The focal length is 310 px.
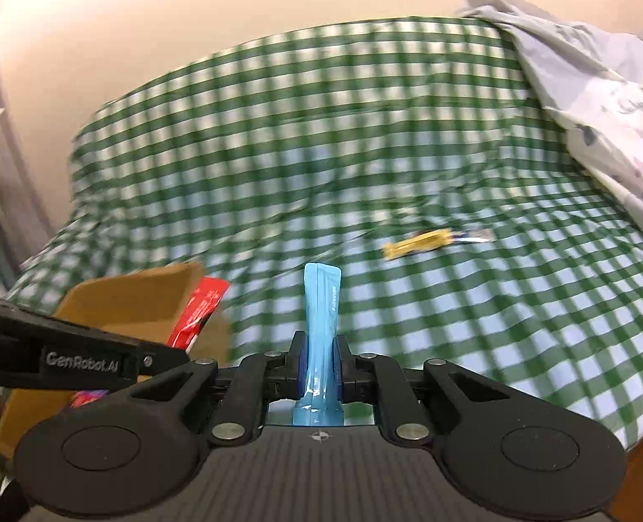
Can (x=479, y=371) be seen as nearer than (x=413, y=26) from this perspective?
Yes

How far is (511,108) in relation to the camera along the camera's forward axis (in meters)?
0.598

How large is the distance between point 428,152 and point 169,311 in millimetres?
608

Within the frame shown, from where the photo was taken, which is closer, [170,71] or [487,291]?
[487,291]

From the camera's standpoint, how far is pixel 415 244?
0.517 m

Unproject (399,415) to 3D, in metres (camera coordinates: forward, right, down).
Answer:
(0.061, 0.017, 0.034)

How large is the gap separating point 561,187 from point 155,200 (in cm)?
100.4

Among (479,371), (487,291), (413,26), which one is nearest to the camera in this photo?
(479,371)

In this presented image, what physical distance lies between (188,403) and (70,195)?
3.941 feet

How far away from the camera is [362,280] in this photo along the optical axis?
50.9cm

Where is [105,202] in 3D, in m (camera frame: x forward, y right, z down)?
(0.654, -0.553, -0.153)

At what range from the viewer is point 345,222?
0.650m

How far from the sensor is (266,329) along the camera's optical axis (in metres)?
0.461

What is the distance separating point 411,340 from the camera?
0.392m

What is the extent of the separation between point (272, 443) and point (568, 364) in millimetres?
395

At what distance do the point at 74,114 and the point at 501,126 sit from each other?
1217 mm

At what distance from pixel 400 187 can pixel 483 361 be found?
1.407 ft

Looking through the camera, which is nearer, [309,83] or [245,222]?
[309,83]

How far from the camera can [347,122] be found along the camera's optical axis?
2.034 ft

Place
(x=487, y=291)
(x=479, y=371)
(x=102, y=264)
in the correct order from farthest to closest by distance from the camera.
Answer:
(x=102, y=264) → (x=487, y=291) → (x=479, y=371)

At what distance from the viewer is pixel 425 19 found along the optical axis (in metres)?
0.543

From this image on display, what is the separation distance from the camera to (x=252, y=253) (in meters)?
0.632

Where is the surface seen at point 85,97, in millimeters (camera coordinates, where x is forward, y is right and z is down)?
(643, -711, -500)
